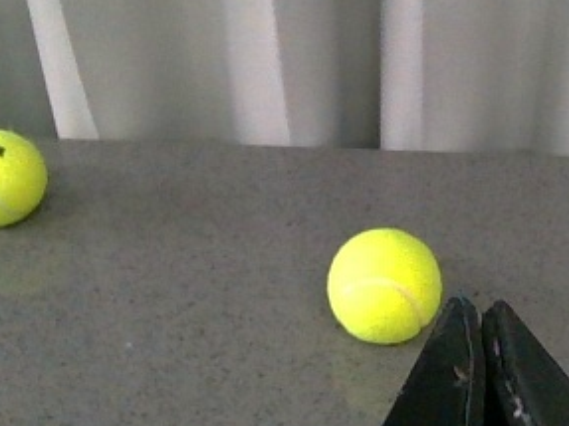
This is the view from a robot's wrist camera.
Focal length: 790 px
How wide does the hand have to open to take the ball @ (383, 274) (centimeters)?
6.6 cm.
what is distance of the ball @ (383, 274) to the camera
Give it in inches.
17.8 in.
